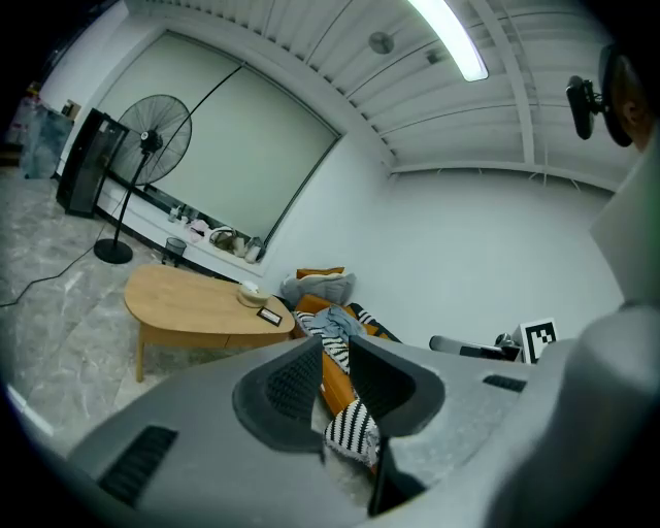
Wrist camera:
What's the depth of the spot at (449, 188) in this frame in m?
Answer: 1.56 m
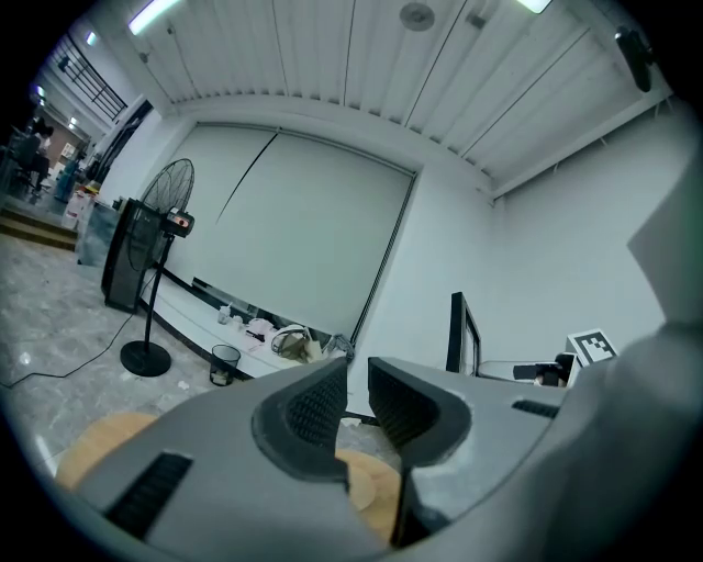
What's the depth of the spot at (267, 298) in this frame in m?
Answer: 1.42 m
